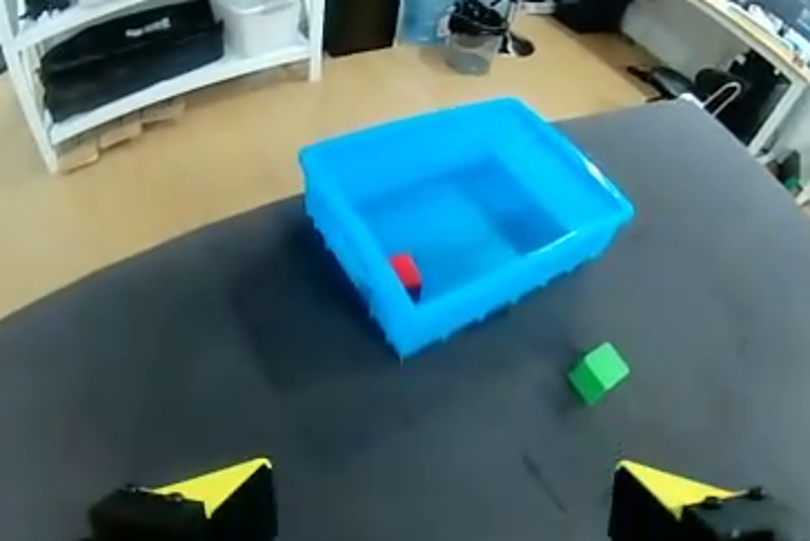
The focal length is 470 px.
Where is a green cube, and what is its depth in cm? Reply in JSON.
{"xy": [601, 370], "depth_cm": 32.3}
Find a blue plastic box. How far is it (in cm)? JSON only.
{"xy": [497, 208], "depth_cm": 43.1}
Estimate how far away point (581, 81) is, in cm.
216.3
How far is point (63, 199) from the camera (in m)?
1.188
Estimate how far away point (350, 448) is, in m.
0.288
